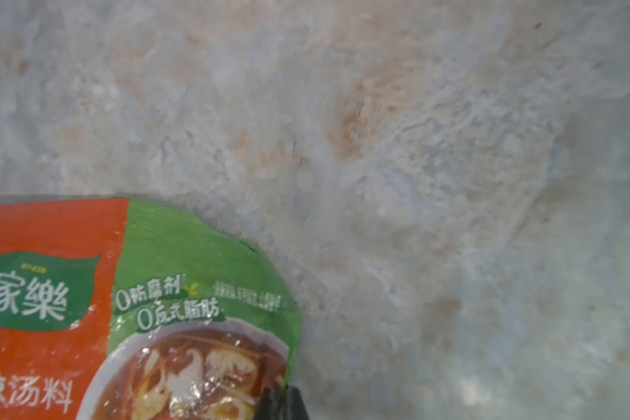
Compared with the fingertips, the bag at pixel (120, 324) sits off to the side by 44 millimetres left.
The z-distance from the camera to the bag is 86 millimetres.
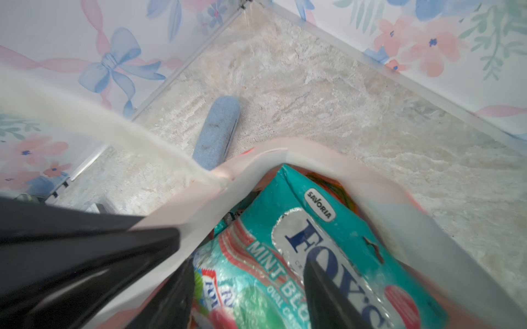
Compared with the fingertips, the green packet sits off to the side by 31 millimetres right.
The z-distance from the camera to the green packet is 121 millimetres.
